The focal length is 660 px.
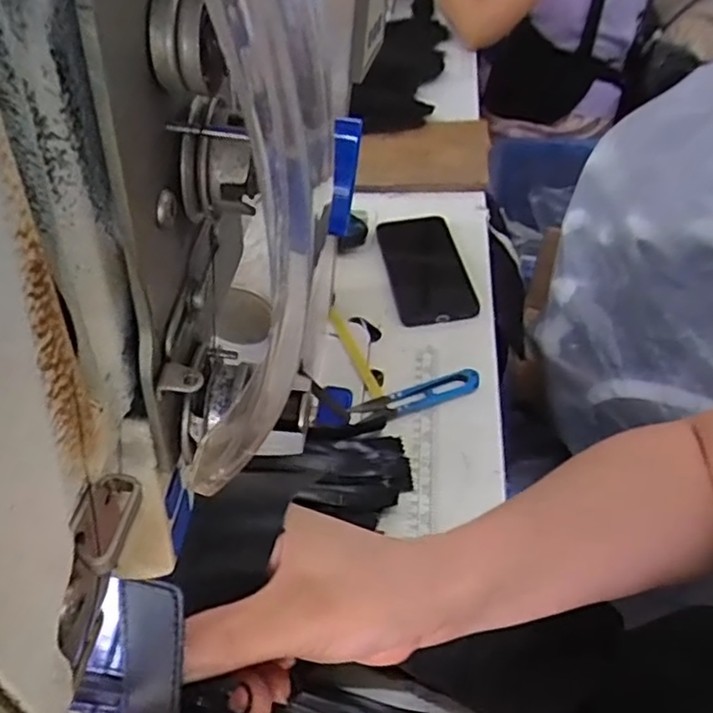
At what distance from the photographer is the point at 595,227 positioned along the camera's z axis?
67.7 centimetres

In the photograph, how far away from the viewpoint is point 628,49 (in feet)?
3.984

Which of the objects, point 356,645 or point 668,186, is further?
point 668,186

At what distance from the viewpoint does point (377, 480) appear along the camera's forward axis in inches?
19.46

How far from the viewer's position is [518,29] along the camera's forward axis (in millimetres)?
1151

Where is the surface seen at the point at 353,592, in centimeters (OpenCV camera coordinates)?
(-0.1, 8.9, 25.0)

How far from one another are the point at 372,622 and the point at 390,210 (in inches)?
22.94

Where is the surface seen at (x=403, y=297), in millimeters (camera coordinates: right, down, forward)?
(45, -56, 630)

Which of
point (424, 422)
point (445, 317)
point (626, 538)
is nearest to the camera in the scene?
point (626, 538)

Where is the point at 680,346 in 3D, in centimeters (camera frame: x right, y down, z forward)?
(29.3, -0.9, 59.9)

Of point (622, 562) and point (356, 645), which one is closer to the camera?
point (356, 645)

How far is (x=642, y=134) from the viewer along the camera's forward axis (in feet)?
2.167

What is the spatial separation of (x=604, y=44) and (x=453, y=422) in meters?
0.941

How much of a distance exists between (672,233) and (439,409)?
264 mm

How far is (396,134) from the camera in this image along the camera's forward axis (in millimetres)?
867

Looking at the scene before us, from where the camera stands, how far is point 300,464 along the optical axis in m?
0.482

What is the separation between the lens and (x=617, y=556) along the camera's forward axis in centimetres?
35.3

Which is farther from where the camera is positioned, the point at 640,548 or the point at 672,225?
the point at 672,225

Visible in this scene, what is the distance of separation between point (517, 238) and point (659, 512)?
1.069 metres

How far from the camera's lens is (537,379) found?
2.715ft

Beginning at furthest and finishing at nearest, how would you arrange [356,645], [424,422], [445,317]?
[445,317] → [424,422] → [356,645]

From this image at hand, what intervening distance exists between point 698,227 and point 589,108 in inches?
30.04

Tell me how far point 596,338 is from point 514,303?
0.091 m
